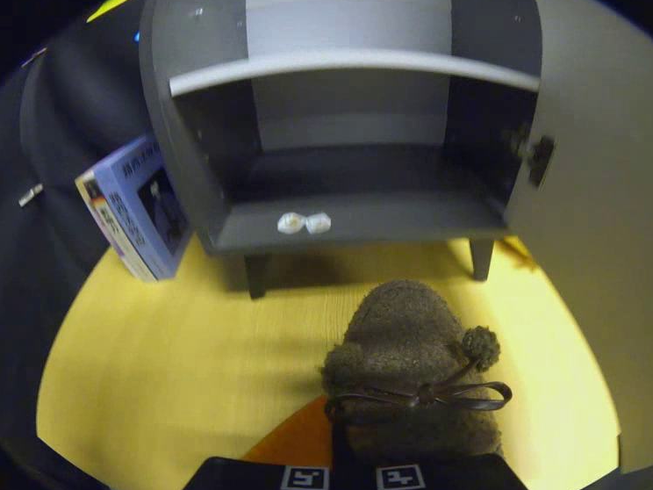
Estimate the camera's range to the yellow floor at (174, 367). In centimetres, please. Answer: 30.5 centimetres.
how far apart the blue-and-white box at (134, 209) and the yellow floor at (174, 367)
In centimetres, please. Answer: About 26.0 centimetres, straight-line.
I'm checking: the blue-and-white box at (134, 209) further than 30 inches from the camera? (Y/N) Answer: N
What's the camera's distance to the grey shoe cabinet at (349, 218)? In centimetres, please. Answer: Estimated at 32.3 centimetres.
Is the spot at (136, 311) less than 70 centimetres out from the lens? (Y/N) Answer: Y
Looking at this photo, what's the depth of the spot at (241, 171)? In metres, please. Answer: Looks like 0.413 metres.
